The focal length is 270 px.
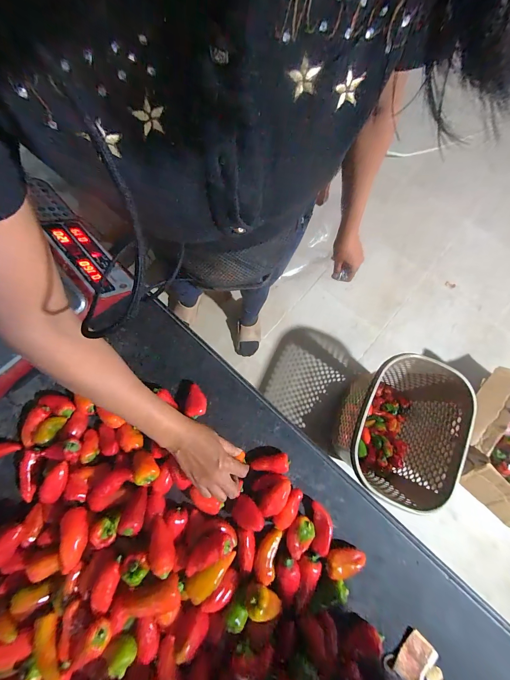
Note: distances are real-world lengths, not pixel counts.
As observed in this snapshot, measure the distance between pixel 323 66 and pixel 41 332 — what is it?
1.068 feet

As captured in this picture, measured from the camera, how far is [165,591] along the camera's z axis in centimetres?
39.6

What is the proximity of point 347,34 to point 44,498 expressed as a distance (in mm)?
665

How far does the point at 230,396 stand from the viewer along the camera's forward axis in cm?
53.3

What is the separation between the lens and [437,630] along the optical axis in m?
0.447

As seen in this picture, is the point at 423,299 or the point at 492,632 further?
the point at 423,299

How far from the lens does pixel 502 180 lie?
1.393m

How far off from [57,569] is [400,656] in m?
0.560

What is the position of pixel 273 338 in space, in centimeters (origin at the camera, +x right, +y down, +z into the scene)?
(8.7, -0.6, 128.9)

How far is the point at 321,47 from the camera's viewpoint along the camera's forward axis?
16.9cm

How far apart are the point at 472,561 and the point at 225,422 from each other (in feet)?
4.281

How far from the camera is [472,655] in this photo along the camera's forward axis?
440 millimetres

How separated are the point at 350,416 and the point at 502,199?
137.3 cm

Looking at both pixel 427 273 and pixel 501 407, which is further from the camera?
pixel 427 273

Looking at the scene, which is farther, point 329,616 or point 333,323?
point 333,323

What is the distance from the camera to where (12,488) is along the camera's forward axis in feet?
1.616

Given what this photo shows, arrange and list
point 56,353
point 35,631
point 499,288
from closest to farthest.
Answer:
point 56,353 < point 35,631 < point 499,288

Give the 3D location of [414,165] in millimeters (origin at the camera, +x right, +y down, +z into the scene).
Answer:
(847, -926, 1442)

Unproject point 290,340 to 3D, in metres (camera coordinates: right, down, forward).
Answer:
(0.171, 0.003, 1.301)

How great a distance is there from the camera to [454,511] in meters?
1.159

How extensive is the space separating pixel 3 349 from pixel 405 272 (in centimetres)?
154.6

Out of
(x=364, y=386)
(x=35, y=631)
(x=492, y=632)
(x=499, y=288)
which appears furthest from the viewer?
(x=499, y=288)

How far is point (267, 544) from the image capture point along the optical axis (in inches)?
18.15
